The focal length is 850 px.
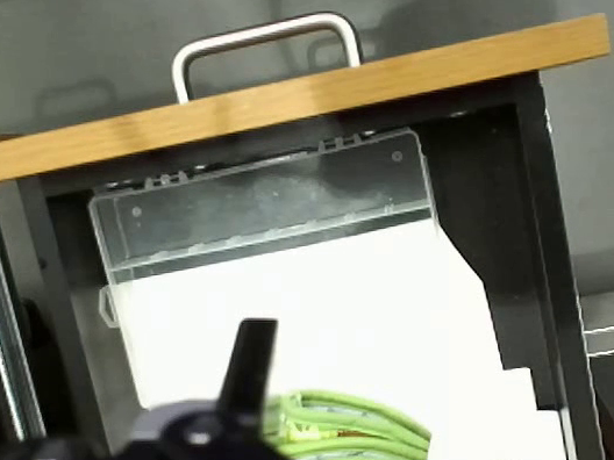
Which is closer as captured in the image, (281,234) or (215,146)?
(215,146)

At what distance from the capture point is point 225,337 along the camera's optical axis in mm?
533

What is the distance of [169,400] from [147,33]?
0.831 meters

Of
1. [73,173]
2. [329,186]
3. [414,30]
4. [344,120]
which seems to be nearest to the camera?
[344,120]

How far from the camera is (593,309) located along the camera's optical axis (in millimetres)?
1102

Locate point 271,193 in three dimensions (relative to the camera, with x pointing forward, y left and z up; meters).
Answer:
(0.509, 0.021, 0.022)

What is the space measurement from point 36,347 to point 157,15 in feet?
2.602

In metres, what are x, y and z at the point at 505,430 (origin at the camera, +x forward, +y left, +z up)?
(0.513, -0.122, -0.123)

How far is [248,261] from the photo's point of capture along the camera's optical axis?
0.525 meters

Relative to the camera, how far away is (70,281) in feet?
1.564

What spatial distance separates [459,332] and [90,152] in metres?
0.237

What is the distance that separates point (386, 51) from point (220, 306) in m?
0.760

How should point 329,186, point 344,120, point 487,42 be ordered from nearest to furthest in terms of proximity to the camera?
point 487,42, point 344,120, point 329,186

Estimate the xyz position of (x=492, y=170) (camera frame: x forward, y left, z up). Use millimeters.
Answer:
(492, -108, 35)

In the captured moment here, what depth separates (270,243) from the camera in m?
0.521

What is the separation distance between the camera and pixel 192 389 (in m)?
0.538

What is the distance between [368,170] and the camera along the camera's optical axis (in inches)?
19.58

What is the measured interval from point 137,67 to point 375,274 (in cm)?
84.5

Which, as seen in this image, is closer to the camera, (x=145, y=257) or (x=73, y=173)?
(x=73, y=173)

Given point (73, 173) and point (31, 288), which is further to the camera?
point (31, 288)

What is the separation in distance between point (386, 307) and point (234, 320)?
0.312 feet

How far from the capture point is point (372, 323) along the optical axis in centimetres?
51.9

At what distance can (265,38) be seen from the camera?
1.538 ft
